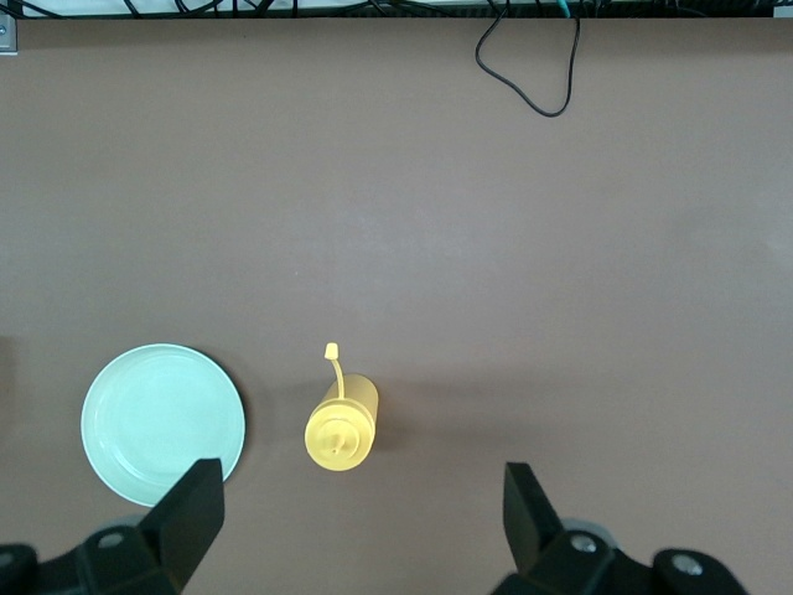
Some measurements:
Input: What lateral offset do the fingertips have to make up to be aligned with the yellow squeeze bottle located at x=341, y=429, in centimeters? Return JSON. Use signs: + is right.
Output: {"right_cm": -3.8}
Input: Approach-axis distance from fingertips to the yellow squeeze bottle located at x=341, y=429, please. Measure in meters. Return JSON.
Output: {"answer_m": 0.253}
